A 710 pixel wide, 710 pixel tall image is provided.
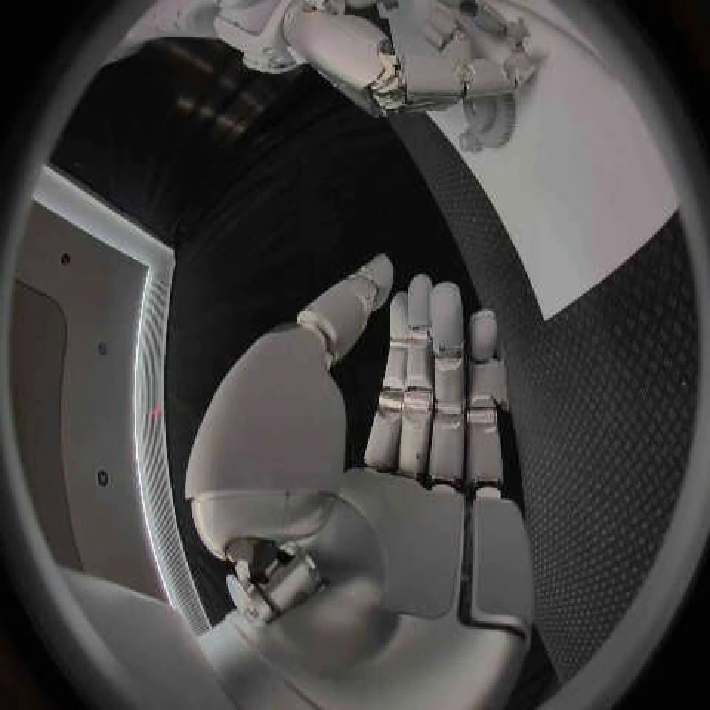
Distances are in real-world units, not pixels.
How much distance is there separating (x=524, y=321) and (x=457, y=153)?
0.190 metres

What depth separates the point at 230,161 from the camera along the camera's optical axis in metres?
0.914

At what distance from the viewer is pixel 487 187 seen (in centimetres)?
16.3

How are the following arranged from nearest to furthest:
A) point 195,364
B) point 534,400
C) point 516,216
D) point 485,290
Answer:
point 516,216 < point 534,400 < point 485,290 < point 195,364

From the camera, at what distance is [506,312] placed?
21.8 cm

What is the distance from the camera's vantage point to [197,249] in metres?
1.099

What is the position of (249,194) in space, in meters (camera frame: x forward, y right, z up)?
(1.000, -0.674, 0.801)

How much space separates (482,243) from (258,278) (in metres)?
0.929

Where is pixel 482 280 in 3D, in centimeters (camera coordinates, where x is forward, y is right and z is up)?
(26.1, 19.0, 8.9)

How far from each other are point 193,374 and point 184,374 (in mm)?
113

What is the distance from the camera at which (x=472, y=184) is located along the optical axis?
193mm

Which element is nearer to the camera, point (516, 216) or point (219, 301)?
point (516, 216)

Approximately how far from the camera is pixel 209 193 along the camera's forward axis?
3.312 ft

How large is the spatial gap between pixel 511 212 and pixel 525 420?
219 mm

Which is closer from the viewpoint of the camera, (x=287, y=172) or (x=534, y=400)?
(x=534, y=400)

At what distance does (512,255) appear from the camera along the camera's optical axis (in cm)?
17.1

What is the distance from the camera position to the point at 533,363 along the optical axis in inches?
7.23

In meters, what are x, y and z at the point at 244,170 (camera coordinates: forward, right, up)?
(1.024, -0.764, 1.002)

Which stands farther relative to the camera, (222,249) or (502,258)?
(222,249)

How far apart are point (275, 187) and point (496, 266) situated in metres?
1.172

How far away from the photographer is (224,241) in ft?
3.328

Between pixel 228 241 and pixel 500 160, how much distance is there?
4.356 ft

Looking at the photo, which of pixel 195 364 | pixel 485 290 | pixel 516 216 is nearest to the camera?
pixel 516 216
